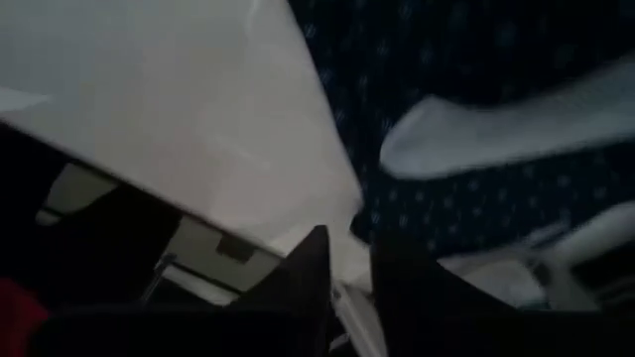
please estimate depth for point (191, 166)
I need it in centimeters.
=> 19.5
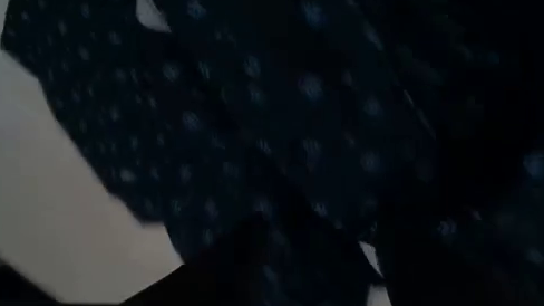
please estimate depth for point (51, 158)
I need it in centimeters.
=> 23.1
